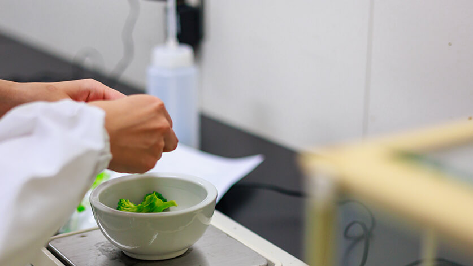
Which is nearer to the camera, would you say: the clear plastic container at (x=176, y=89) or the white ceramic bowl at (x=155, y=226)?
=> The white ceramic bowl.
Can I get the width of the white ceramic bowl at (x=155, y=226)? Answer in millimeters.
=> 116 mm.
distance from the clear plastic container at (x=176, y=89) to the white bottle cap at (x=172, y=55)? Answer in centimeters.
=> 5.2 cm.
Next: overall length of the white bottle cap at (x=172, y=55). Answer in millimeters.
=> 59 mm.
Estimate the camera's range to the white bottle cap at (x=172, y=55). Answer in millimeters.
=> 1354 mm.
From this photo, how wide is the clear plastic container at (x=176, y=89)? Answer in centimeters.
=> 7.4 cm.
